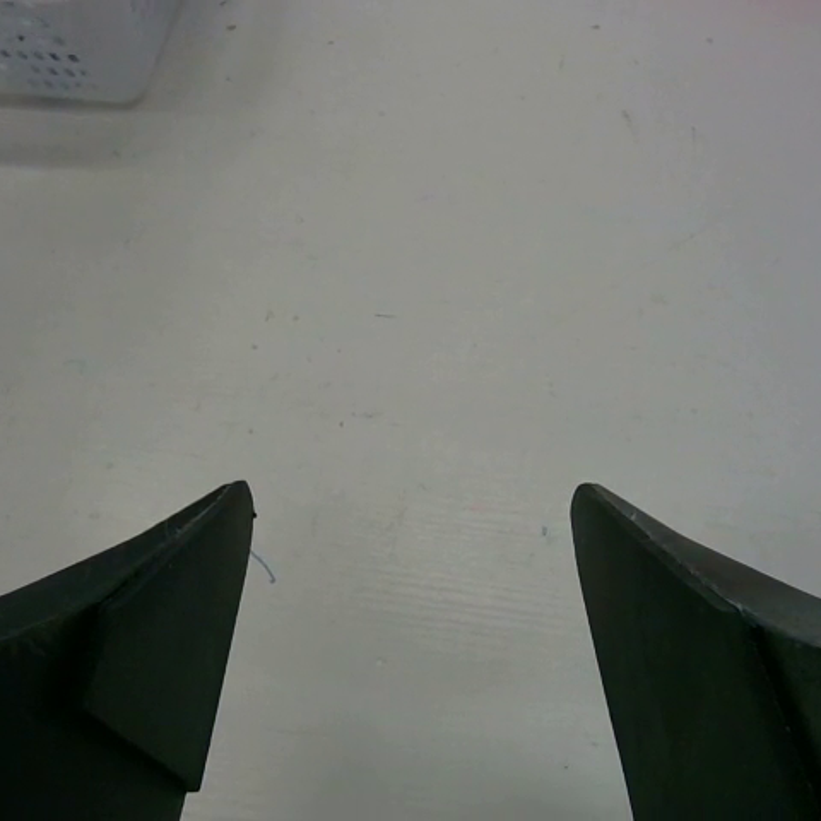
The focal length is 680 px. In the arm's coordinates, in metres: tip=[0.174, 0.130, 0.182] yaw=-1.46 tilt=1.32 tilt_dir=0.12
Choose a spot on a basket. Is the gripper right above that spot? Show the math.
Basket: at (70, 50)
Where the gripper would land: (429, 623)
Gap right in the image ≈ -0.197 m
Gap up in the image ≈ 0.301 m
Image right, in the arm's axes = (cos(yaw), sin(yaw)) = (cos(-1.46), sin(-1.46)) = (0.111, -0.994)
Image up, in the arm's axes = (-sin(yaw), cos(yaw)) = (0.994, 0.111)
Move = gap right · image right + gap up · image up = -0.197 · (0.111, -0.994) + 0.301 · (0.994, 0.111) = (0.277, 0.229) m
Goal = tip + move = (0.174, 0.130) + (0.277, 0.229) = (0.451, 0.359) m
Distance to move = √(0.277² + 0.229²) = 0.359 m
Lined up (within 0.02 m)? 0.359 ≥ 0.02, so no
